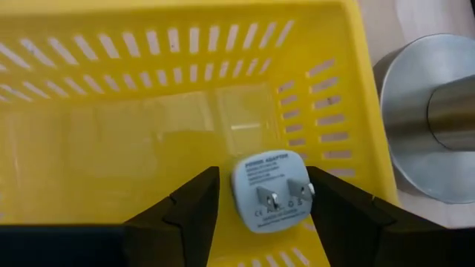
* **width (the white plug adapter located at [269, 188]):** 2.7 centimetres
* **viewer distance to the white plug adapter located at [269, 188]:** 8.0 centimetres
